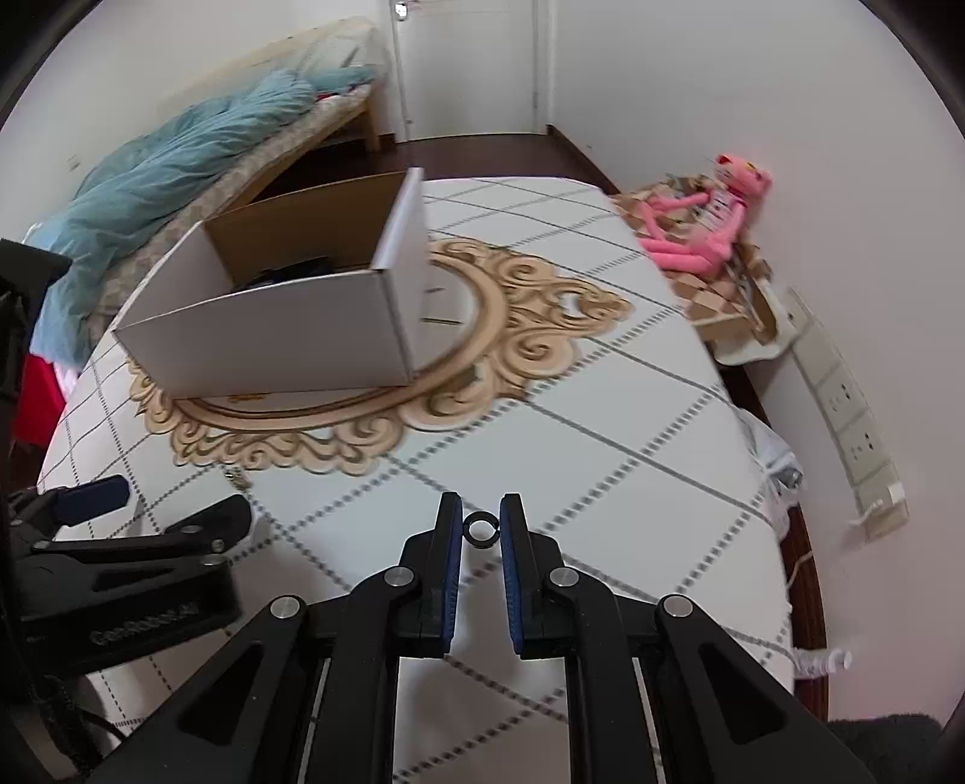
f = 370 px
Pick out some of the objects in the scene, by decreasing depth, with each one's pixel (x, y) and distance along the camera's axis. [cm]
pink panther plush toy: [740, 186]; 46.5 cm
white plastic bag: [783, 471]; 41.4 cm
black object: [320, 266]; 22.7 cm
white cardboard box: [187, 325]; 13.7 cm

